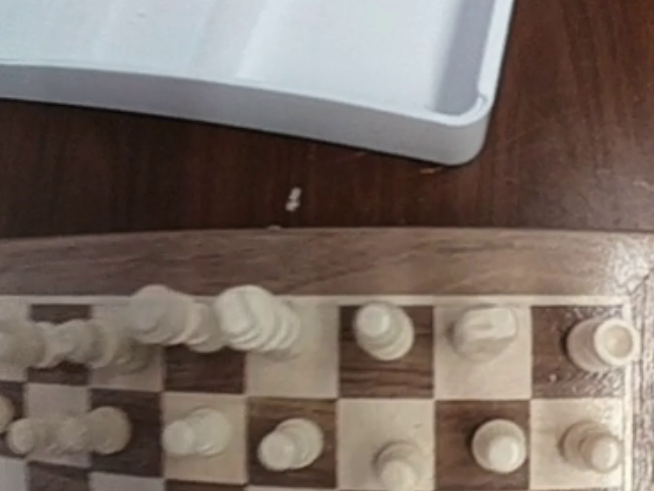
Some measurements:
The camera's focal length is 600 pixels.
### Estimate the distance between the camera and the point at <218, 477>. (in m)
0.186m.

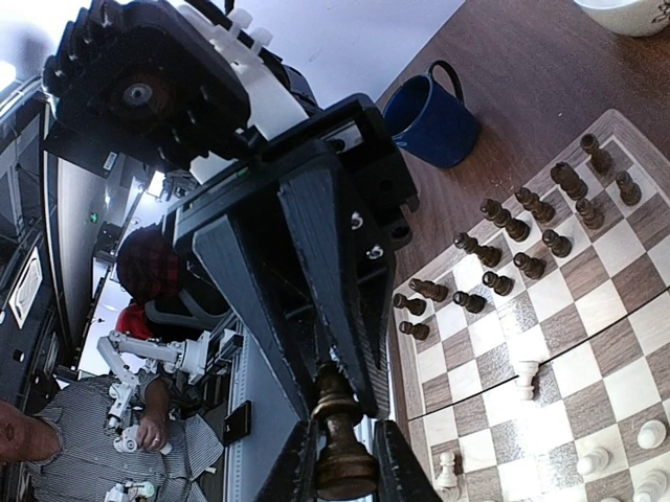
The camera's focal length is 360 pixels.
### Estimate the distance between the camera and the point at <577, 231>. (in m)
0.217m.

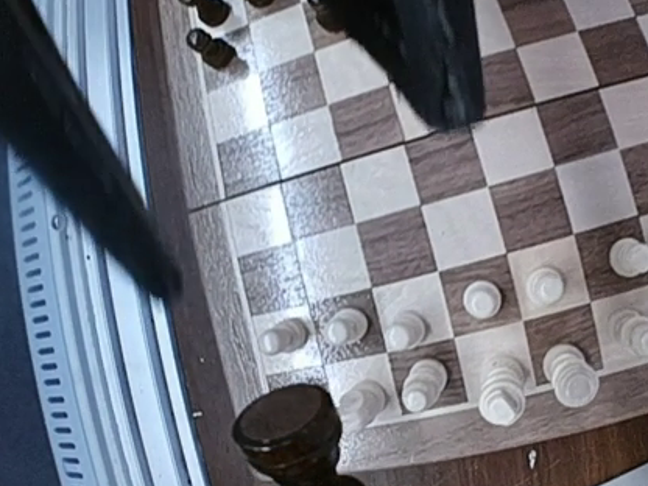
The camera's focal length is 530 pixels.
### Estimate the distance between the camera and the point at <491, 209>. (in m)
0.218m.

